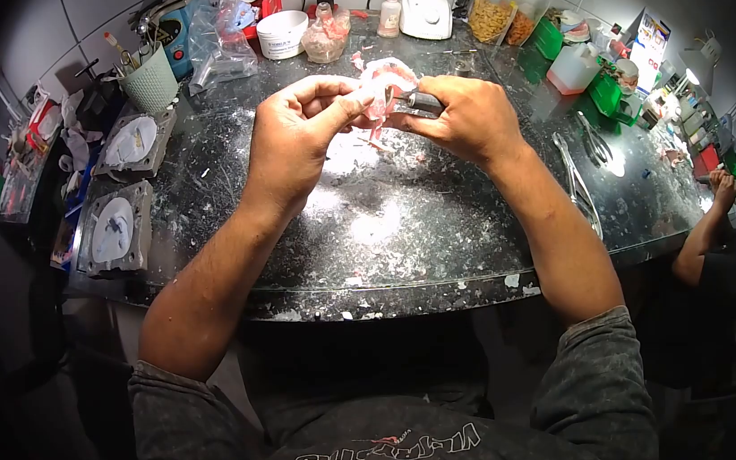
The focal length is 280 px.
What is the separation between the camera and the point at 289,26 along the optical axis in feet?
1.143

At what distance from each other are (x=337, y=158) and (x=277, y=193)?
0.152 metres

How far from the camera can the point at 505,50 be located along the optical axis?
461mm

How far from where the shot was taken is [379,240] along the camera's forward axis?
0.974 ft

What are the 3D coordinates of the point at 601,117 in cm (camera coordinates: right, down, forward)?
(53.0, -25.1, 41.9)

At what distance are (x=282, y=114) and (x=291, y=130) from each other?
1.9 centimetres

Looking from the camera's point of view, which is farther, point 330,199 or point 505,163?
point 330,199

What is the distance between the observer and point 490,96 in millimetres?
223

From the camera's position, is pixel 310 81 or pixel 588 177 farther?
pixel 588 177

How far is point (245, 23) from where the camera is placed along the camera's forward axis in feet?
1.184

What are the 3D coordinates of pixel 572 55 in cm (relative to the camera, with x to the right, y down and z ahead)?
(40.4, -34.7, 35.1)

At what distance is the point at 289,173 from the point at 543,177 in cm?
23.7

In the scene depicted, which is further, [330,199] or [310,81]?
[330,199]

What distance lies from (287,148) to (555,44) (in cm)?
66.3

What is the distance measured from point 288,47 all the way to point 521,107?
41.3 cm

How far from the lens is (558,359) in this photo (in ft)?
0.745

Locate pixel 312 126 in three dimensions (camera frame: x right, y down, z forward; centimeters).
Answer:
(-4.1, -7.3, 18.5)

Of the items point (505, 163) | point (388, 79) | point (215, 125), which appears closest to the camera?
point (388, 79)

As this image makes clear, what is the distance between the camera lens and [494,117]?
22.8cm

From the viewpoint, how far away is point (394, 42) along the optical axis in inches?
17.39

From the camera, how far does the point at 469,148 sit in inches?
9.69

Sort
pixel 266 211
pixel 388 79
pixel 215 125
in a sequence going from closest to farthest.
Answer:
pixel 266 211 → pixel 388 79 → pixel 215 125

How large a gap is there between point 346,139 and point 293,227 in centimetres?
12.9
